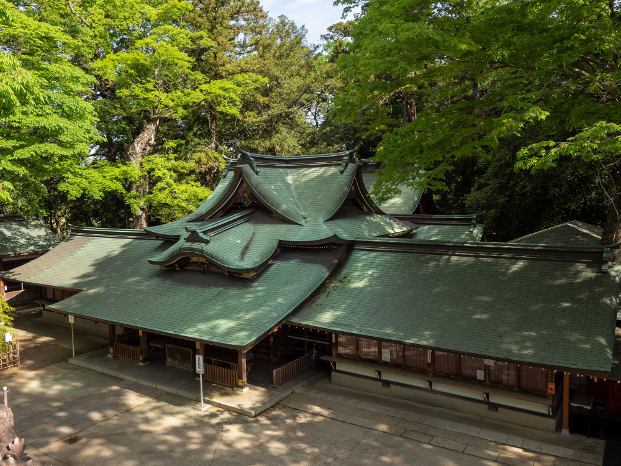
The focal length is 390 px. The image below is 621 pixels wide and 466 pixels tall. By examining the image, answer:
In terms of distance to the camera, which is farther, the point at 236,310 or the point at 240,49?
the point at 240,49

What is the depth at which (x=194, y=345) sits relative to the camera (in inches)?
603

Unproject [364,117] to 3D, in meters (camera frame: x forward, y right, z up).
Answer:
(18.09, 2.50, 5.32)

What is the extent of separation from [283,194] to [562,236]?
16.9m

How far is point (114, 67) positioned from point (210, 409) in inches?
1113

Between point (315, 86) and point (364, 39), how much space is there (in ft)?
90.1

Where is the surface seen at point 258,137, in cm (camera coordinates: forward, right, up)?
(4191, -552, 1014)

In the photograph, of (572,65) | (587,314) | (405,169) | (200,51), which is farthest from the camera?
(200,51)

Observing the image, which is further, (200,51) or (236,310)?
(200,51)

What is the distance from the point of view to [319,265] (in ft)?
50.4

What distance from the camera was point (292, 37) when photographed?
52594mm

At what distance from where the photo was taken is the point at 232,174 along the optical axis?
2212 centimetres

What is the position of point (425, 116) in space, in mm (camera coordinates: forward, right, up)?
(16672, 4877, 4930)

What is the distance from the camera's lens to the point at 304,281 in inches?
568

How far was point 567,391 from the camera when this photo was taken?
1030 cm

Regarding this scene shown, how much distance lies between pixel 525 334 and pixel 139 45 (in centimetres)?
3150

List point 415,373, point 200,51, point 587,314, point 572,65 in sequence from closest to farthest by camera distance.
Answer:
point 587,314, point 415,373, point 572,65, point 200,51

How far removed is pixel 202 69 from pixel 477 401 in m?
38.2

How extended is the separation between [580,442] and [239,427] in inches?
356

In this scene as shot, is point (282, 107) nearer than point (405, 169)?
No

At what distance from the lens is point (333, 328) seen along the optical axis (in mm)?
12117

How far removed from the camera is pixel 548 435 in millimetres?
10398

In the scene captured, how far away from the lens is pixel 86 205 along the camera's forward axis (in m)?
44.3
